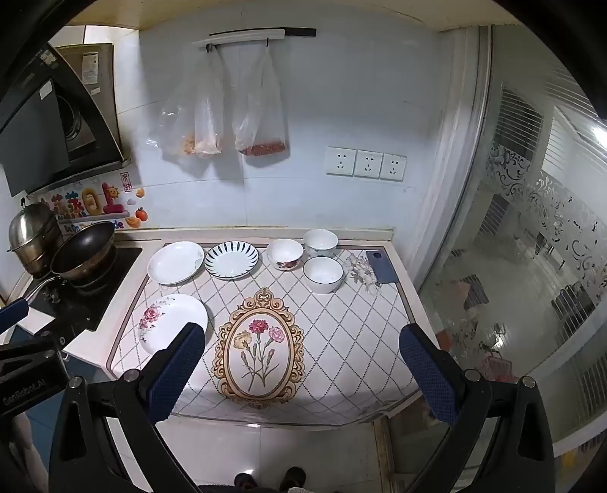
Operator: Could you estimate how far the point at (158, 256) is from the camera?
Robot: Around 72.6 centimetres.
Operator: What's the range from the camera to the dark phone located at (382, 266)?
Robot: Around 76.2 centimetres.
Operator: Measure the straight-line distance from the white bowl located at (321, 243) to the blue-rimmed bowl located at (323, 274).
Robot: Around 10.7 centimetres.
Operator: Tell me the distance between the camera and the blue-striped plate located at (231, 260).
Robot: Around 76.1 centimetres.
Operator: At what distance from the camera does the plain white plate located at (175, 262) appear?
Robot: Around 73.6 centimetres.
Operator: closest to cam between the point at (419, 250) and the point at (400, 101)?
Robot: The point at (400, 101).
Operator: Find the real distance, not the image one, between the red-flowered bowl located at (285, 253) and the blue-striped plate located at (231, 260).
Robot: Around 18.2 centimetres.
